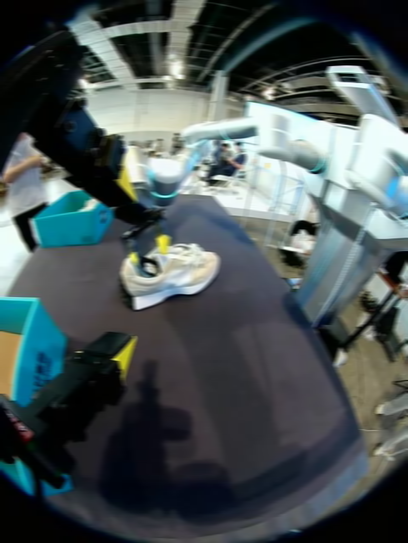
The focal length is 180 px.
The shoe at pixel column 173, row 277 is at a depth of 41.6 centimeters.
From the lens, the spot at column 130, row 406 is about 23.9 centimeters away.
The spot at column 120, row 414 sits 22.1 centimeters from the camera.
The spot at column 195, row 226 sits 81.0 centimeters from the camera.
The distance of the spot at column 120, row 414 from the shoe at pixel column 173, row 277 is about 32.4 centimeters.
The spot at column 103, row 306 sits 40.5 centimeters from the camera.
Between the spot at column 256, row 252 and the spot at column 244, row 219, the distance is 217.9 centimeters.
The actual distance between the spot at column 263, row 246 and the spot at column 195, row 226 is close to 178.8 centimeters.
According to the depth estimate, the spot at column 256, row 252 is 69.8 centimeters from the camera.
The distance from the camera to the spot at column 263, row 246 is 235.0 centimeters.
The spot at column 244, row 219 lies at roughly 269.7 centimeters from the camera.
